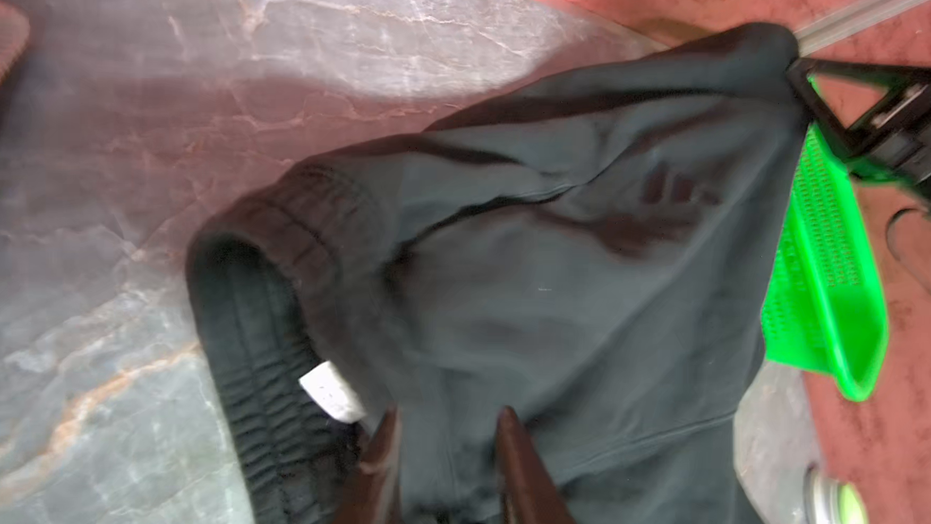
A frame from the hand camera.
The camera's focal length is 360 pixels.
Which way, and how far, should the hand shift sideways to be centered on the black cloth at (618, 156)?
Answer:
Right 13.2 centimetres
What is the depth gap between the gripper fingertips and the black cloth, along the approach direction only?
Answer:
~20.3 centimetres
